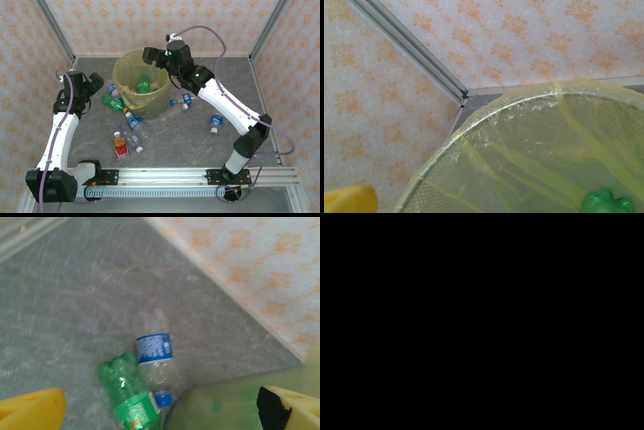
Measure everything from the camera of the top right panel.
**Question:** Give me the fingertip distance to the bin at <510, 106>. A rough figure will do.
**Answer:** Looks like 17 centimetres.

